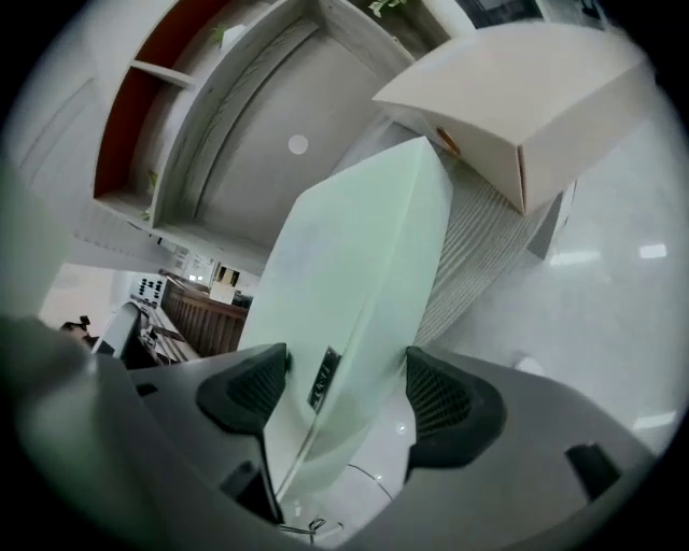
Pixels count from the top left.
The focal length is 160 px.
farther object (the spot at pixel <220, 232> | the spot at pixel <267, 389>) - The spot at pixel <220, 232>.
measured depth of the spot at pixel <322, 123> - 32.9 cm.
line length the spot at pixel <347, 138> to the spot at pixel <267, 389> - 51.8 cm.
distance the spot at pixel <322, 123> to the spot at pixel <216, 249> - 41.4 cm.
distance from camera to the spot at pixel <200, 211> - 34.8 cm.
